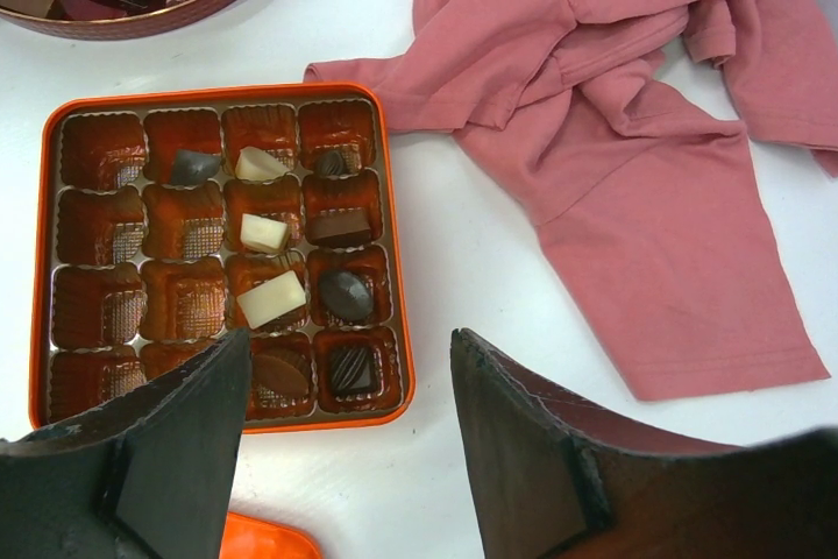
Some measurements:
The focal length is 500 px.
**Question:** Suppose a robot drags the orange gridded tin near (146, 267) a little to the left. Relative to the image, is that toward the centre or away from the centre?
Options: away from the centre | toward the centre
**Answer:** away from the centre

**Question:** With the least rotation, the arm should get the orange gridded tin near (146, 267) off the edge of the image. Should the camera yaw right or left?
Options: right | left
**Answer:** right

